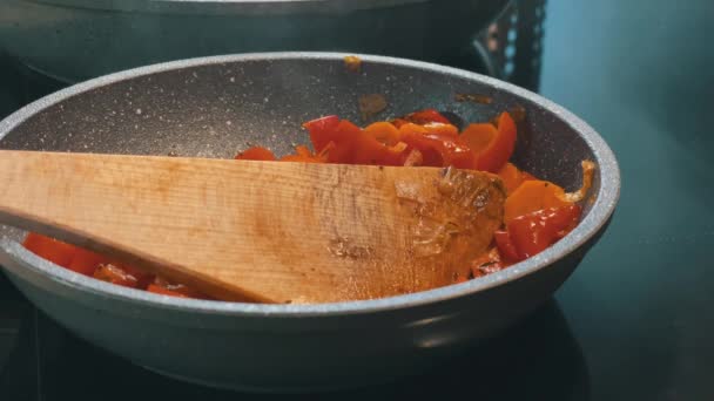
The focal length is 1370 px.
<question>At what distance from the camera does the red pepper strip near (363,148) appear?
a. 1069 millimetres
b. 535 millimetres
c. 134 millimetres
d. 268 millimetres</question>
<answer>b</answer>
<question>what is distance between the red pepper strip near (363,148) and the sliced red bell pepper near (438,148)
a. 55 millimetres
b. 30 millimetres</question>
<answer>b</answer>
<question>Give the depth of the sliced red bell pepper near (438,148) relative to the camera.
a. 1092 millimetres
b. 537 millimetres</question>
<answer>b</answer>
